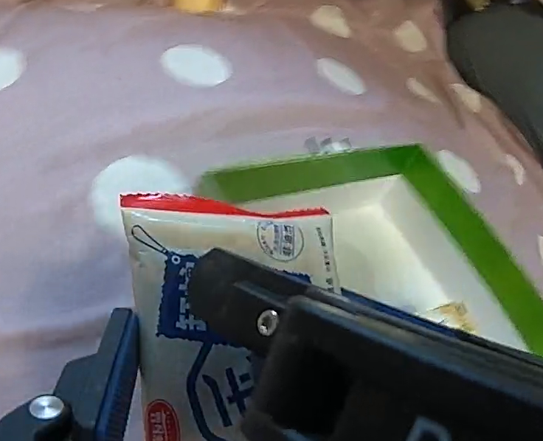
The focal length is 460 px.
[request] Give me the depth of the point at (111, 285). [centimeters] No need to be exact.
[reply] 24 cm or so.
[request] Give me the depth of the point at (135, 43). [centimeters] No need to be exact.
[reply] 41 cm or so.
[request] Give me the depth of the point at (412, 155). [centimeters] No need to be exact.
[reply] 34 cm or so.
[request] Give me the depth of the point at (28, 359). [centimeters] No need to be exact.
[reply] 19 cm or so.
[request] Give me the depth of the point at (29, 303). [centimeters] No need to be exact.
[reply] 21 cm or so.
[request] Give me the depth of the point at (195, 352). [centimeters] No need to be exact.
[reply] 10 cm or so.
